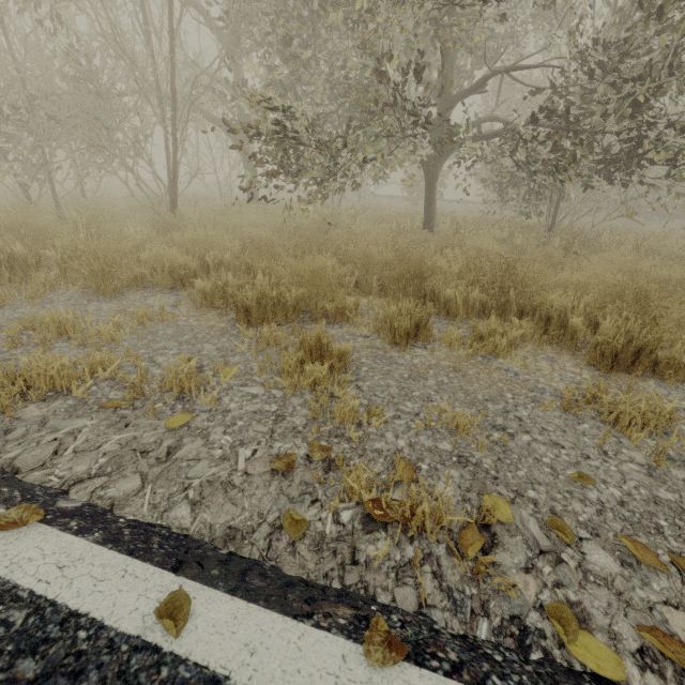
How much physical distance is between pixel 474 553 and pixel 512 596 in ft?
0.53

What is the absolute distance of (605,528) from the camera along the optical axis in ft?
4.65

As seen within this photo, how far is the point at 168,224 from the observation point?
654 centimetres

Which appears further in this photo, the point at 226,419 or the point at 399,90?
the point at 399,90

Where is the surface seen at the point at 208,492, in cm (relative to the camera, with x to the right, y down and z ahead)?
(-56, 62, 142)

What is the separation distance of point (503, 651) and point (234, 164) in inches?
634

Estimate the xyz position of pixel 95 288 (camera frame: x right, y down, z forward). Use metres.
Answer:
(-2.55, -0.56, 3.54)

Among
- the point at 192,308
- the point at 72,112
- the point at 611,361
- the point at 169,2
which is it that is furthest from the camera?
the point at 72,112

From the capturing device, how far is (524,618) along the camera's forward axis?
42.1 inches

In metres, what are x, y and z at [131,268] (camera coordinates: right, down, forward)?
(-2.40, -0.84, 3.89)

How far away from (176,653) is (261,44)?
10.1 m

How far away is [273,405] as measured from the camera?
2.06 meters

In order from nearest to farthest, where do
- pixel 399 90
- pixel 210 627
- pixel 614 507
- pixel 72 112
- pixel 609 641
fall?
1. pixel 210 627
2. pixel 609 641
3. pixel 614 507
4. pixel 399 90
5. pixel 72 112

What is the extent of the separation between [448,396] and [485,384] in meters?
0.36

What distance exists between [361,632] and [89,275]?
3.94 metres

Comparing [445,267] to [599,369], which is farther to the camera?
[445,267]

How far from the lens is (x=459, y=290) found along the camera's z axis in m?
3.70

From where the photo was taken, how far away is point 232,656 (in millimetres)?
838

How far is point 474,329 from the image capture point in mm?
3041

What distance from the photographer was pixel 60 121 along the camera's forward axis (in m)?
7.38

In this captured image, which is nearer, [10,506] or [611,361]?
[10,506]

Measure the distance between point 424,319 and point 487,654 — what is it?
2.29 metres

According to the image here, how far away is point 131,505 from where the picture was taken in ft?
4.36
